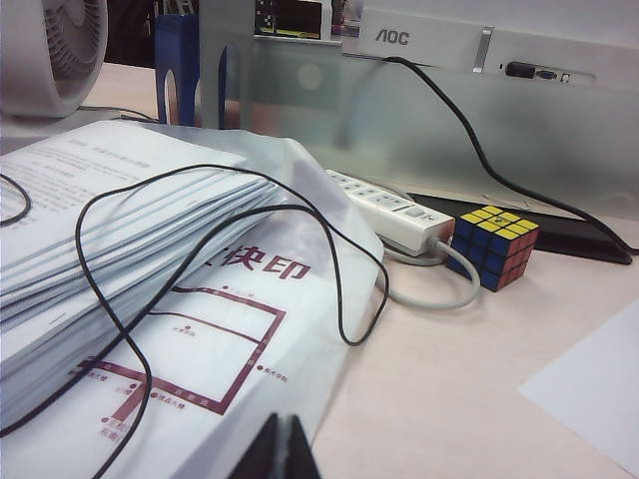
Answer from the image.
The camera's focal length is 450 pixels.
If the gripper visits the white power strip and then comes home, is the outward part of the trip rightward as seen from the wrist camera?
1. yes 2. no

1

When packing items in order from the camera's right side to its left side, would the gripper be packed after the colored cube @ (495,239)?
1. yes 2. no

1

